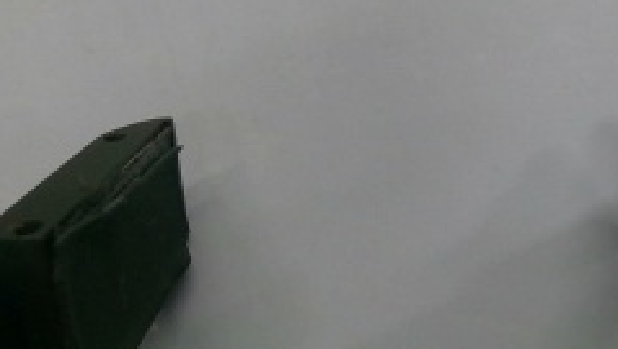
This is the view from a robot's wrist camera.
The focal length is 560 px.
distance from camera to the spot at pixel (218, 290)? 10.2cm
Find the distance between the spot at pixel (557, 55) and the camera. 11.6cm
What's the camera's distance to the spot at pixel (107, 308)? 7.3cm
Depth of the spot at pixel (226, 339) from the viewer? 9.9cm
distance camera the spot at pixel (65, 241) 6.5cm
